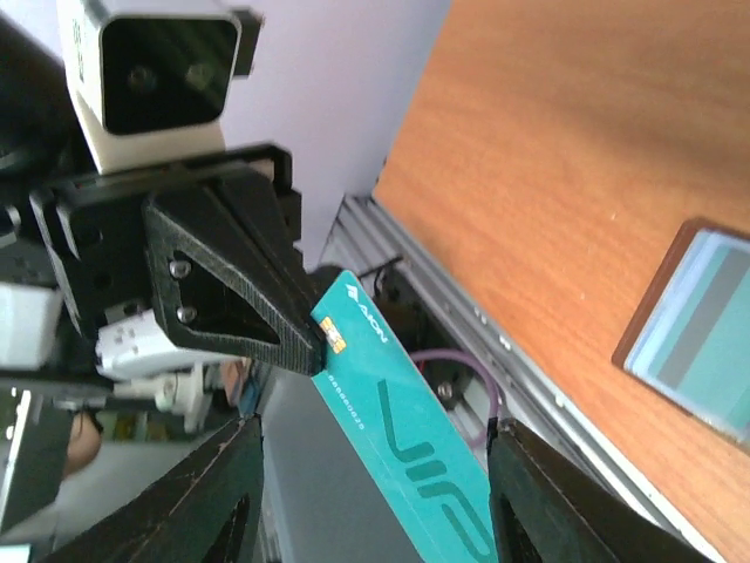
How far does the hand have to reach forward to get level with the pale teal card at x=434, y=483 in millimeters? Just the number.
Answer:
20
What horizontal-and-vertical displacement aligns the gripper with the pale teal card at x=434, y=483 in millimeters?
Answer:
right 17, down 36
